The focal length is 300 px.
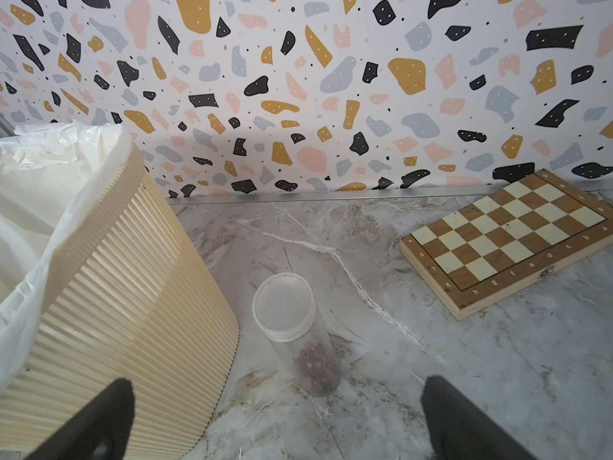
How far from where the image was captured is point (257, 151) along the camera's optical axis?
57.8 centimetres

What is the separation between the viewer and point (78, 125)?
0.273m

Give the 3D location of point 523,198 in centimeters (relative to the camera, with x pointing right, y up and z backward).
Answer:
(30.5, 4.2, -45.0)

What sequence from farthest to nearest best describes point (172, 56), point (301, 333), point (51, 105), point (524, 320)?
point (51, 105) → point (172, 56) → point (524, 320) → point (301, 333)

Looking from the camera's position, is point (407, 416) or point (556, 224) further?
point (556, 224)

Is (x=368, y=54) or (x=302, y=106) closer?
(x=368, y=54)

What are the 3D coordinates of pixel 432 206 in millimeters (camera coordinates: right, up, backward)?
(208, 38, -517)

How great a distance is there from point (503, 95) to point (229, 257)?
479 mm

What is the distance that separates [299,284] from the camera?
0.857ft

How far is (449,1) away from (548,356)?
396 millimetres

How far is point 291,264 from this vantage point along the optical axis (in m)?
0.500

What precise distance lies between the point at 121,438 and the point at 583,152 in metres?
0.617

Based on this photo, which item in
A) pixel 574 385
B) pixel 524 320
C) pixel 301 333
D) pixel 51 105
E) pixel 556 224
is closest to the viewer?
pixel 301 333

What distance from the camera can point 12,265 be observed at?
312 millimetres

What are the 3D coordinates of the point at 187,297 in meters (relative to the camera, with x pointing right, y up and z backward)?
(-0.125, -0.065, -0.298)

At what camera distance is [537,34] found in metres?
0.373

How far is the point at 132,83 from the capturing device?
509 mm

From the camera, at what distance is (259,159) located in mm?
592

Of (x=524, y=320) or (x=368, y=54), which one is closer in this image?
(x=524, y=320)

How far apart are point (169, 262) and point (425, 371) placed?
31.3 centimetres

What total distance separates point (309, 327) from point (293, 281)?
38 millimetres

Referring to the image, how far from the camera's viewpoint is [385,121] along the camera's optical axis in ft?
1.617

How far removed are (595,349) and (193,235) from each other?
1.986 feet
